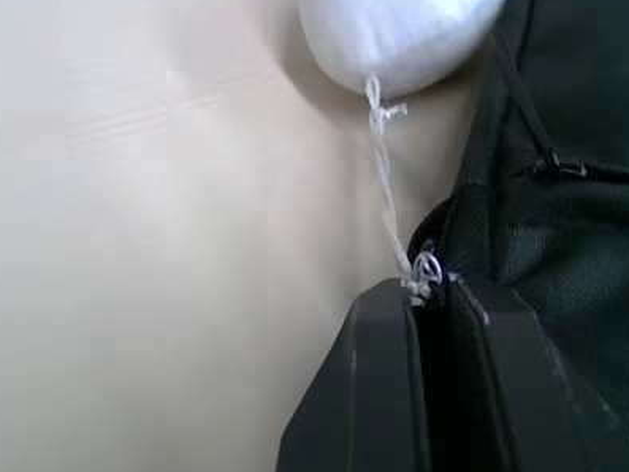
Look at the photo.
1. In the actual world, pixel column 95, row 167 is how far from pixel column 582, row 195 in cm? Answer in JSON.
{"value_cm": 10.6}
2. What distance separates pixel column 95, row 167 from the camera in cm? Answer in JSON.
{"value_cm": 14.7}
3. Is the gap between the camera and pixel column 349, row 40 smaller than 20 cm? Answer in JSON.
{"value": true}
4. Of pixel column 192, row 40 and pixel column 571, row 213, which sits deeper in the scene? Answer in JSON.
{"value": "pixel column 192, row 40"}
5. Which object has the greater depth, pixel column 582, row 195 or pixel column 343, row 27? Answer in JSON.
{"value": "pixel column 343, row 27"}
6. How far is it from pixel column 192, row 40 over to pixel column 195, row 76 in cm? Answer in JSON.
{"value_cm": 1.8}
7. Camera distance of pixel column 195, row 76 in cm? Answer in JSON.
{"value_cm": 17.1}
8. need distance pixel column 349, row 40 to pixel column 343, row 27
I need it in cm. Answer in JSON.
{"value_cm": 0.3}
